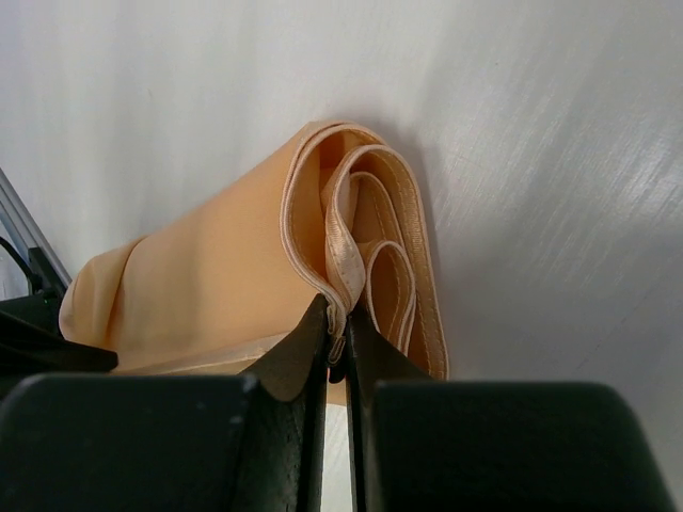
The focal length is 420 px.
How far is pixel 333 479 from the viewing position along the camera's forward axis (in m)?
0.18

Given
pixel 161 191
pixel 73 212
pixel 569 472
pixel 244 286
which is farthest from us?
pixel 73 212

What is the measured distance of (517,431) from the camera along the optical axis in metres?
0.03

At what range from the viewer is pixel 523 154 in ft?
0.35

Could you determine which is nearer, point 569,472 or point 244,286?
point 569,472

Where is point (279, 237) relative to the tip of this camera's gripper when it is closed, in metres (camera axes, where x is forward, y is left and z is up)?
(0.016, 0.022, 0.025)

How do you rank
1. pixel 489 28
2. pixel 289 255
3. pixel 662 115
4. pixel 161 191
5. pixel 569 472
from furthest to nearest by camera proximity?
pixel 161 191
pixel 289 255
pixel 489 28
pixel 662 115
pixel 569 472

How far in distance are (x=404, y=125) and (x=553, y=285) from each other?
63 millimetres

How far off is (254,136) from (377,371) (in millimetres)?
129

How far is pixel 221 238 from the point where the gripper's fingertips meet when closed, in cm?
7.1

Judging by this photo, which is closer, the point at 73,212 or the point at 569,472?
the point at 569,472

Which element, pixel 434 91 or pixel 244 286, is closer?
pixel 434 91

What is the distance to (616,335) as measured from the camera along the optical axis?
0.10m

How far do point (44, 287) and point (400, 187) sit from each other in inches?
18.64

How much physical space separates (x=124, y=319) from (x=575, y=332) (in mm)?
245

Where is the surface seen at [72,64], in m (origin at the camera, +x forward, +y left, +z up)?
(0.311, 0.204, 0.144)

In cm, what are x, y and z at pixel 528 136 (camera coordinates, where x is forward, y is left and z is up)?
(10.4, -4.7, 3.0)

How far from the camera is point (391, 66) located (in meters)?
0.13

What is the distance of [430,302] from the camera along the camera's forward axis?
129 millimetres

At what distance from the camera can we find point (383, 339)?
0.332 ft

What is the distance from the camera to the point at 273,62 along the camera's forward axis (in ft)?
0.54

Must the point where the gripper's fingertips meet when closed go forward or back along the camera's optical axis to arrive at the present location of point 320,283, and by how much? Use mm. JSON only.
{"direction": "back", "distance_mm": 24}

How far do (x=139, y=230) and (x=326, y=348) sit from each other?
0.21 metres

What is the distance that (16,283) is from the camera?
1.777 feet

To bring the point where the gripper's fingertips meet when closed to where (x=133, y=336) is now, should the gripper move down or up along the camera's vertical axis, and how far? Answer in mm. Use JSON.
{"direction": "down", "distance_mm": 31}

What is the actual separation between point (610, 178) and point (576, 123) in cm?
1.5

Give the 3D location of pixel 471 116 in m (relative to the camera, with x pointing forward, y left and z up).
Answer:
(0.114, -0.035, 0.038)
